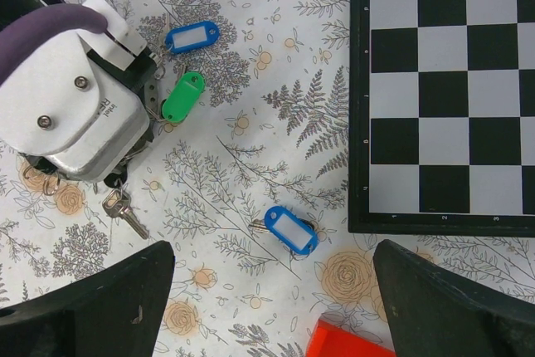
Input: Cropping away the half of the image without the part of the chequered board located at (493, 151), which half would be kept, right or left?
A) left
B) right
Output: B
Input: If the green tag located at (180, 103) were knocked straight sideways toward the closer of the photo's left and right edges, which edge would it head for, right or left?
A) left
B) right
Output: A
